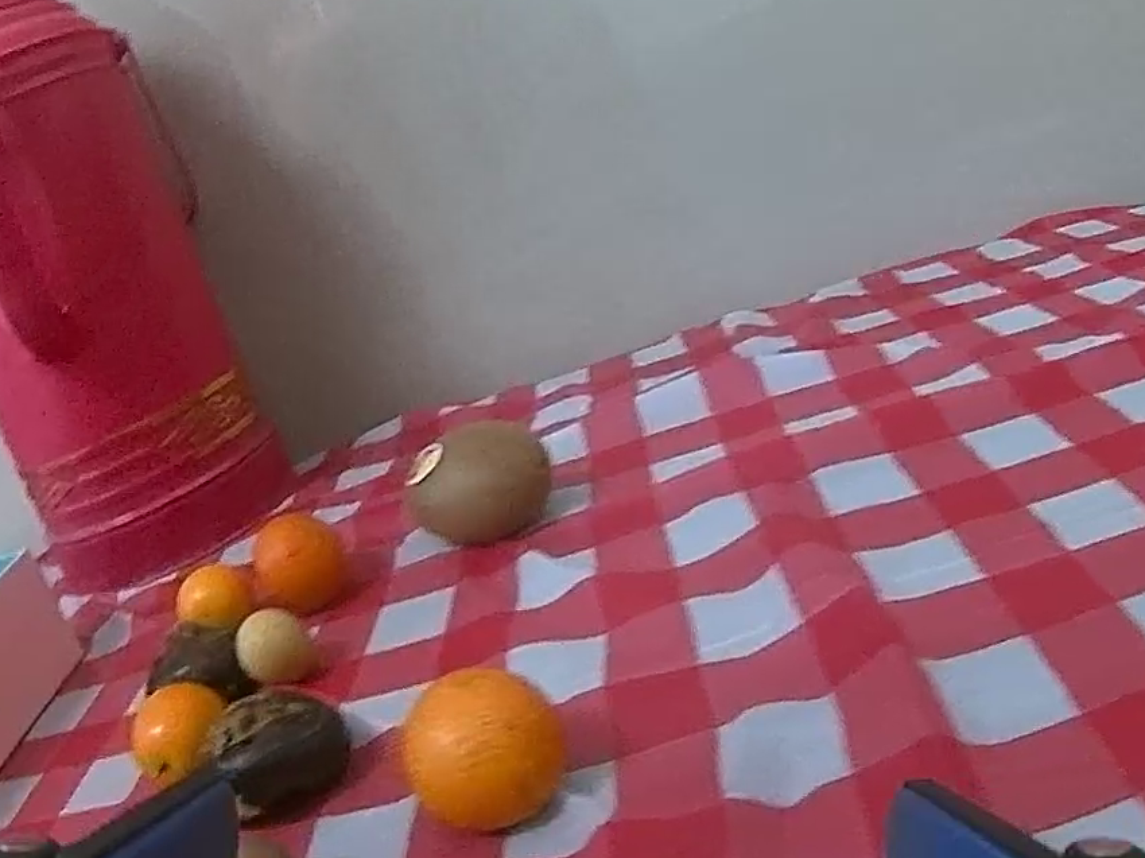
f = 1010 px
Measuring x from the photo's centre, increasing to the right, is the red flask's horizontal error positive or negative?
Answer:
negative
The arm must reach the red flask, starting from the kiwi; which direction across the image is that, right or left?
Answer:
left
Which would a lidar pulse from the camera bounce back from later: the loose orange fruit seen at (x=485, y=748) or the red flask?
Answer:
the red flask
